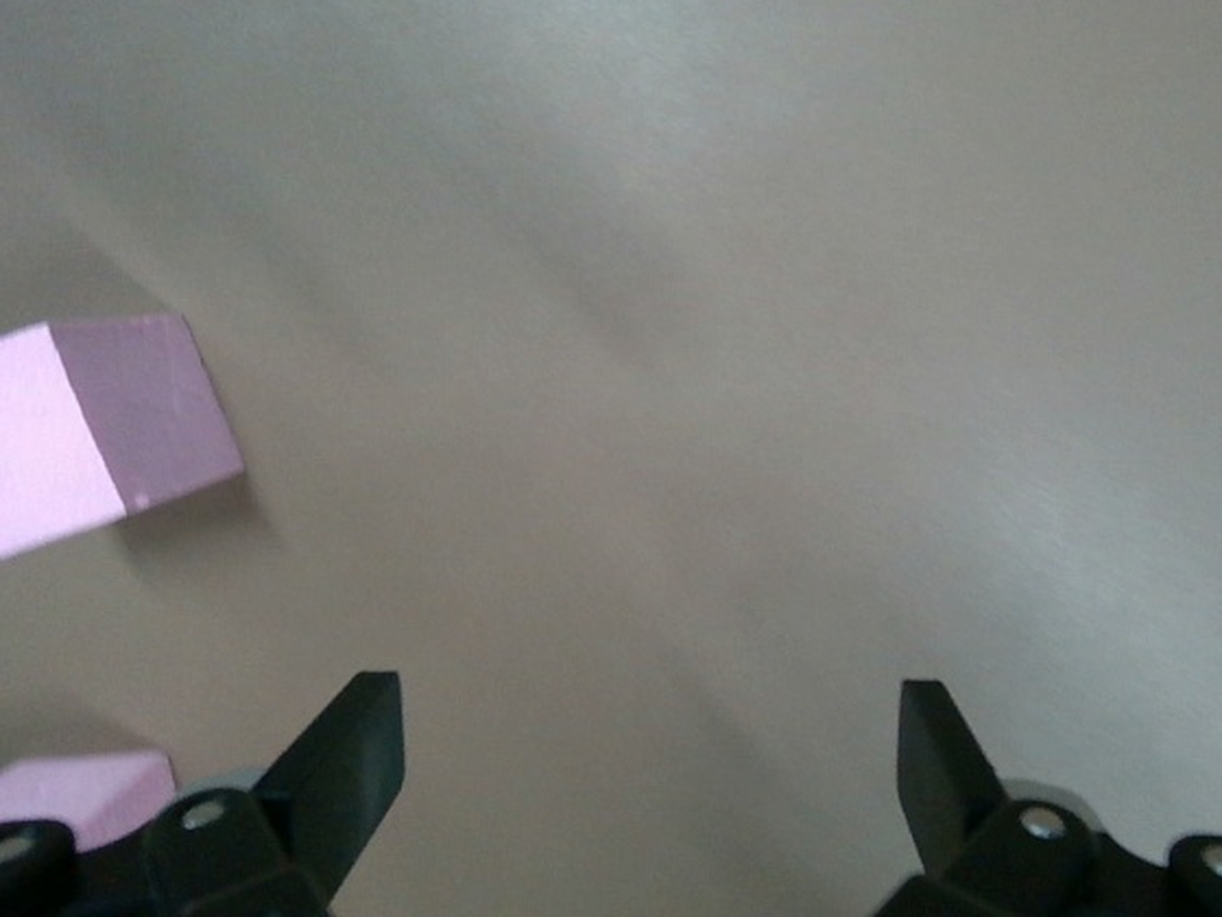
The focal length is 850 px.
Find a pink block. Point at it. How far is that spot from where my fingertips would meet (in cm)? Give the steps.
Where the fingertips would meet: pixel (652, 722), depth: about 16.4 cm
Pink block: pixel (114, 426), depth: about 25.8 cm
Forward = object depth - fingertip depth = 25.8 - 16.4 = 9.4 cm
Right of the fingertips: about -17.2 cm
Down from the fingertips: about -5.5 cm
Distance = sqrt(forward^2 + right^2 + down^2) = sqrt(9.4^2 + (-17.2)^2 + (-5.5)^2) = 20.4 cm
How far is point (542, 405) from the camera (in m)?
0.303
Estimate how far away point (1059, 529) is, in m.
0.302
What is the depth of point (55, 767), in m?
0.327
